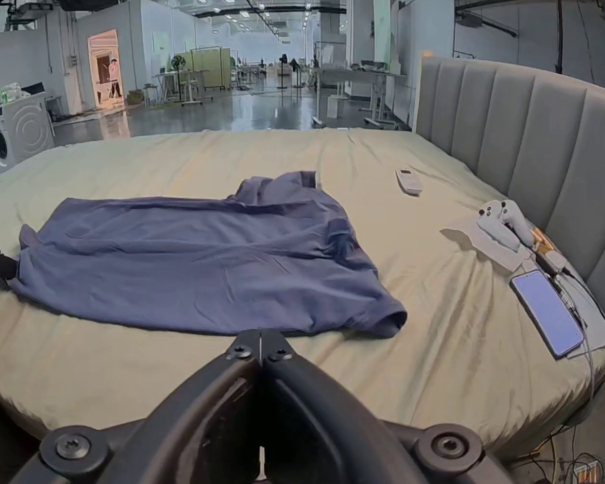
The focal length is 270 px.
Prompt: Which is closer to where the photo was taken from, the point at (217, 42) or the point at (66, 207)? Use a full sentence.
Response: From the camera's viewpoint, the closer of the point at (217, 42) and the point at (66, 207) is the point at (66, 207).

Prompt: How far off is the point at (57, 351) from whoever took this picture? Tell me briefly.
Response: The point at (57, 351) sits 23.1 cm from the camera.

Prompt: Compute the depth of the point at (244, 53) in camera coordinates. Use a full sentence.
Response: In camera coordinates, the point at (244, 53) has a depth of 583.4 cm.

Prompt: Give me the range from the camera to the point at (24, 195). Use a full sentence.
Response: The point at (24, 195) has a depth from the camera of 54.3 cm.

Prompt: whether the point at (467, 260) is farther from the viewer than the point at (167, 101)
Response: No

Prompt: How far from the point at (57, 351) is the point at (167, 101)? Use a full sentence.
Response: The segment joining the point at (167, 101) and the point at (57, 351) has a length of 651.9 cm.

